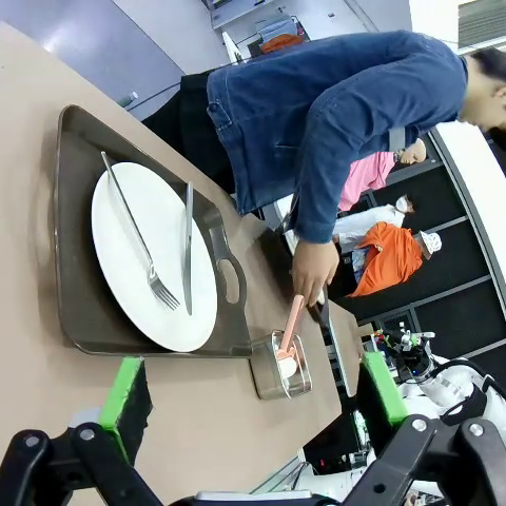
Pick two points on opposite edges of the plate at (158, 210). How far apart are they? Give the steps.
Actual size ≈ 25.0 cm
Opposite edges: (112, 165), (194, 349)
Size in the image = √((194 - 112)² + (349 - 165)²) = 201 px
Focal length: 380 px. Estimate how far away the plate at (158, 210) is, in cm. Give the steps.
Depth = focal length × actual size / size in the image = 380 × 25.0 / 201 = 47.3 cm
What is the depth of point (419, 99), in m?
0.614
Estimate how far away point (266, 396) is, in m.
0.636
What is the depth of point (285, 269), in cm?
110.4
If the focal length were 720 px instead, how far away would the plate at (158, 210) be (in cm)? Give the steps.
Depth = focal length × actual size / size in the image = 720 × 25.0 / 201 = 89.6 cm
